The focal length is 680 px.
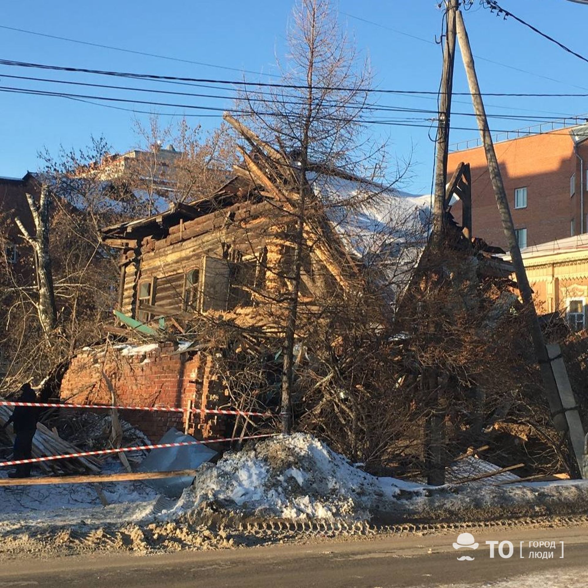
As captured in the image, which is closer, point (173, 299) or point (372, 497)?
point (372, 497)

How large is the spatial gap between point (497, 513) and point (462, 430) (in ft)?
9.97

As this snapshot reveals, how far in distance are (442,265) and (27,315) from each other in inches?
634

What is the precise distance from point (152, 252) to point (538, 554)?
14881 millimetres

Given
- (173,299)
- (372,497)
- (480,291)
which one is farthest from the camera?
(173,299)

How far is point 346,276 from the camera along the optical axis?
388 inches

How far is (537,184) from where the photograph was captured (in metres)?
50.7

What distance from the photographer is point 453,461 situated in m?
10.7

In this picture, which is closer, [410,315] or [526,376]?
[410,315]

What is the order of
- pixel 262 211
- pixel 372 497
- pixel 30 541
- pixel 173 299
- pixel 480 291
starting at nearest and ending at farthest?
pixel 30 541
pixel 372 497
pixel 262 211
pixel 480 291
pixel 173 299

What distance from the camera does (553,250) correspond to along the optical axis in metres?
29.1

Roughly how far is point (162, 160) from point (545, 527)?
116 ft

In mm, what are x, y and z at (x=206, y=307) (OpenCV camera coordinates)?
(-1567, 235, 12242)

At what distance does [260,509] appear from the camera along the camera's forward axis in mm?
7625

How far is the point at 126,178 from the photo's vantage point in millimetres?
35500

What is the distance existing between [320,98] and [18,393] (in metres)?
9.67

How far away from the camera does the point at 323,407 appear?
10297 mm

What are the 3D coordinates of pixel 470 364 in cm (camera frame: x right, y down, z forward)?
(278, 111, 1072)

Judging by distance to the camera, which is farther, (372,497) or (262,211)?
(262,211)

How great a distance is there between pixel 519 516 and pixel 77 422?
771cm

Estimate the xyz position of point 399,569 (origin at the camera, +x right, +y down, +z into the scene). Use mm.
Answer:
(931, 2438, 6031)

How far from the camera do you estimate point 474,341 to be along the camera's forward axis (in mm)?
10648

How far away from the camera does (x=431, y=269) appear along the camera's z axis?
1055cm
